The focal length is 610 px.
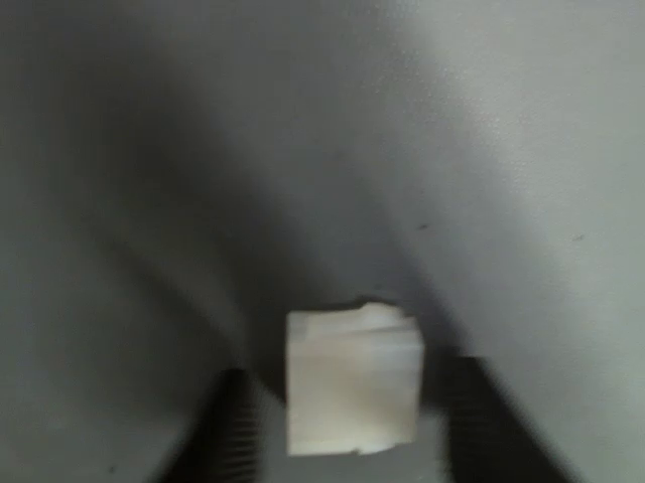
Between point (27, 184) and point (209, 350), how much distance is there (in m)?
0.04

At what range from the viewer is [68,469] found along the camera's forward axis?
0.431ft

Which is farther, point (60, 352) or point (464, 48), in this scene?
point (60, 352)

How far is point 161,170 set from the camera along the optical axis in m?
0.10

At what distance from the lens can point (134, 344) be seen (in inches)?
4.66

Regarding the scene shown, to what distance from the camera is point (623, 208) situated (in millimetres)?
108

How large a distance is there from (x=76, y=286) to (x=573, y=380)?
98 millimetres

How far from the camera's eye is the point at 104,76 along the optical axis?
0.318 ft

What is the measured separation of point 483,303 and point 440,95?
1.61 inches

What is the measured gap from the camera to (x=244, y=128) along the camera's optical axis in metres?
0.10

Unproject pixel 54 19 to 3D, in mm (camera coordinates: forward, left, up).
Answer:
(93, 40, 33)

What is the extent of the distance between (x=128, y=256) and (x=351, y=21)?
56 mm

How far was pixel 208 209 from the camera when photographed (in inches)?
4.20

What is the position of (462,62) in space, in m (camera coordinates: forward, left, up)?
(0.097, -0.022, 0.028)

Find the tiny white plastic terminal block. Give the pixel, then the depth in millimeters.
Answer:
(353,380), 110 millimeters

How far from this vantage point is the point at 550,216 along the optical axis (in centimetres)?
10.8

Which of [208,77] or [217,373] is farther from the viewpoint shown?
[217,373]
